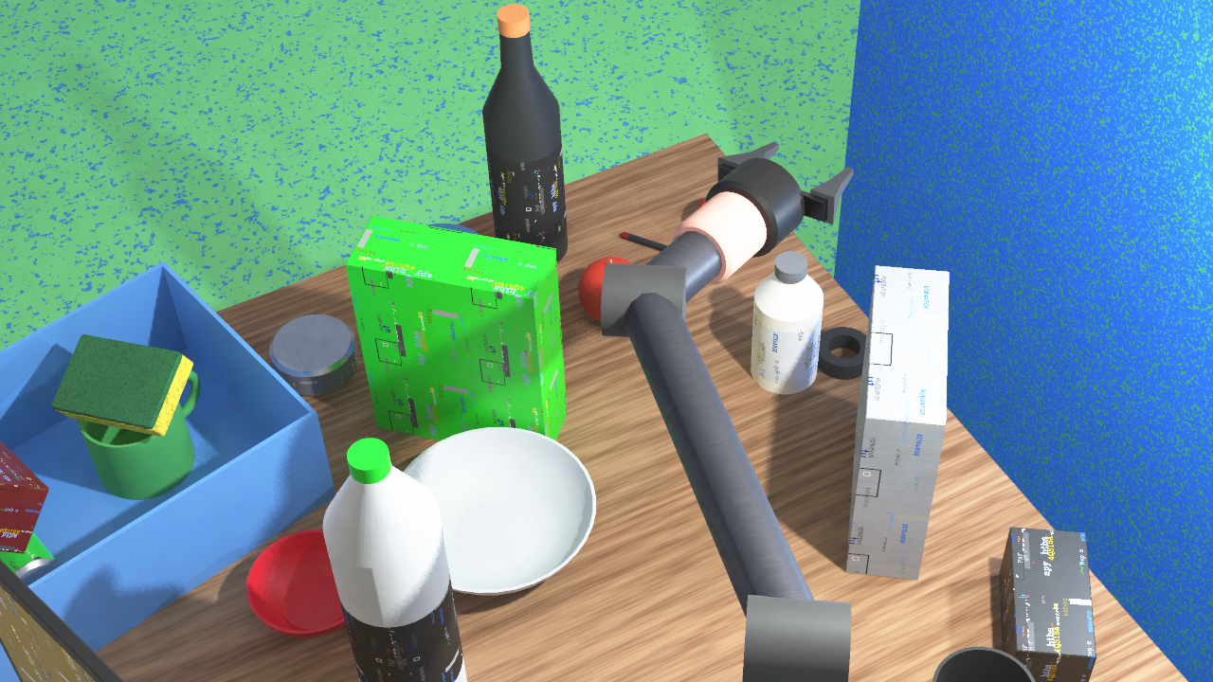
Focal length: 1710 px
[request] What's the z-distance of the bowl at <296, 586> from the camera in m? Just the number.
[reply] 1.52
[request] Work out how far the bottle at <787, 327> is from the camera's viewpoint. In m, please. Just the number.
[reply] 1.60
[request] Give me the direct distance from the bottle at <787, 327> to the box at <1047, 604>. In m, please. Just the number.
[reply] 0.36
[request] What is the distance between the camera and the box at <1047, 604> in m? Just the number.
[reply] 1.41
